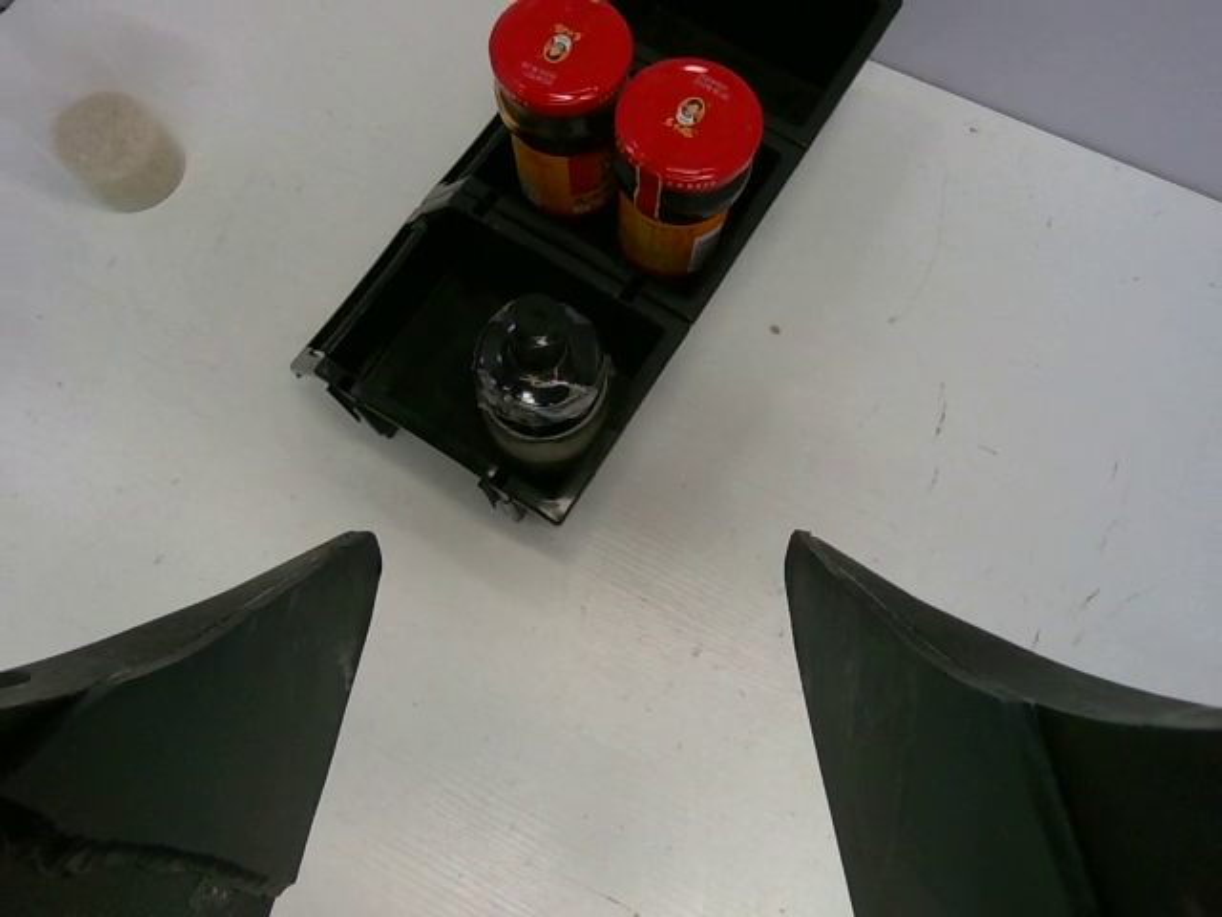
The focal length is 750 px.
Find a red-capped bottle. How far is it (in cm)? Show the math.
Pixel: (562, 52)
Edge pixels: (499, 107), (613, 107)
Span in the image = 613 - 499 = 114 px
Physical span ≈ 5.5 cm
Depth = focal length · physical span / span in the image = 750 · 5.5 / 114 = 36.2 cm
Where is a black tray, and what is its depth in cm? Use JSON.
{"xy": [392, 354], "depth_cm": 44.3}
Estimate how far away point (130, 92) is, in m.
0.489
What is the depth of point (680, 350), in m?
0.451
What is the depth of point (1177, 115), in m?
0.457
